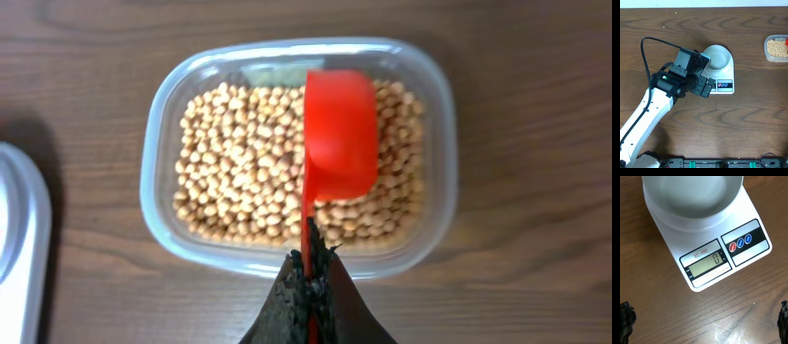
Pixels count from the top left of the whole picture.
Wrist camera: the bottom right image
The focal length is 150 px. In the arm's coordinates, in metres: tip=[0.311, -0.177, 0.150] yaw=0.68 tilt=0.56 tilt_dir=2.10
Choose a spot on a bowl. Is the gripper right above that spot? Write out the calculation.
Bowl: pixel (693, 197)
Going straight down, the gripper lands at: (698, 290)
Offset right in the picture ≈ -0.011 m
Offset up in the picture ≈ 0.136 m
Picture right, in the arm's axes = (cos(yaw), sin(yaw)) = (cos(0.68), sin(0.68)) = (0.778, 0.629)
Picture up, in the arm's axes = (-sin(yaw), cos(yaw)) = (-0.629, 0.778)
Move = offset right × picture right + offset up × picture up = -0.011 × (0.778, 0.629) + 0.136 × (-0.629, 0.778) = (-0.094, 0.099) m
Goal = tip + move = (0.311, -0.177) + (-0.094, 0.099) = (0.217, -0.078) m
Length of the move = √((-0.094)² + 0.099²) = 0.137 m
Lined up (within 0.02 m)? 0.137 ≥ 0.02, so no
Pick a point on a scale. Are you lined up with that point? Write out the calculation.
Scale: pixel (711, 264)
Going straight down, the gripper lands at: (698, 290)
Offset right in the picture ≈ 0.019 m
Offset up in the picture ≈ 0.040 m
Picture right, in the arm's axes = (cos(yaw), sin(yaw)) = (cos(0.68), sin(0.68)) = (0.778, 0.629)
Picture up, in the arm's axes = (-sin(yaw), cos(yaw)) = (-0.629, 0.778)
Move = offset right × picture right + offset up × picture up = 0.019 × (0.778, 0.629) + 0.040 × (-0.629, 0.778) = (-0.010, 0.043) m
Goal = tip + move = (0.311, -0.177) + (-0.010, 0.043) = (0.301, -0.134) m
Length of the move = √((-0.010)² + 0.043²) = 0.044 m
Lined up (within 0.02 m)? 0.044 ≥ 0.02, so no
